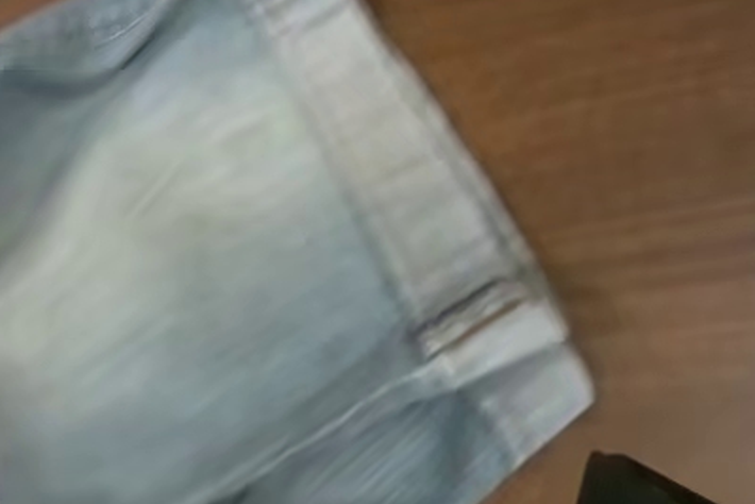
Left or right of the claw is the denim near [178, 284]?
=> left
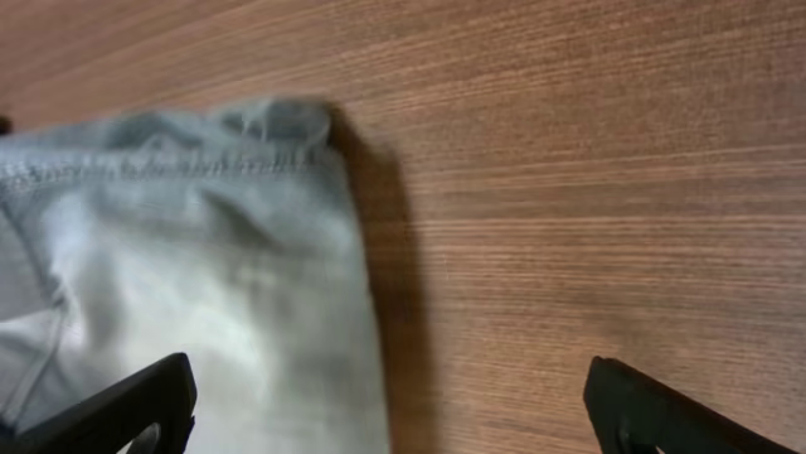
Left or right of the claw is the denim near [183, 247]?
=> left
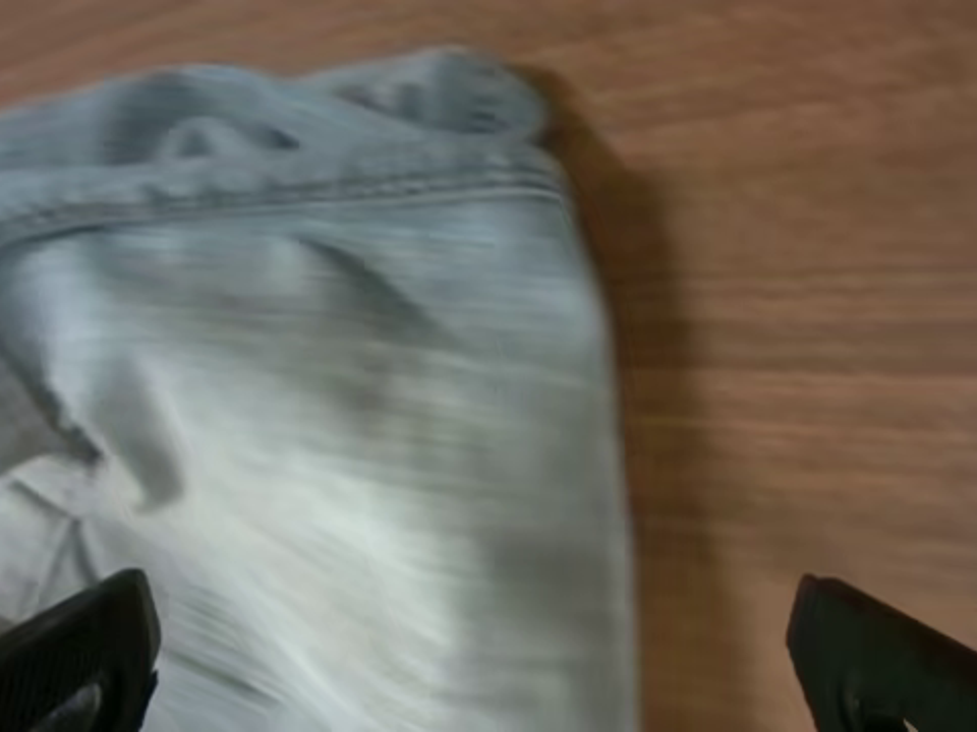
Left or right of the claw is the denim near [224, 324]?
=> left
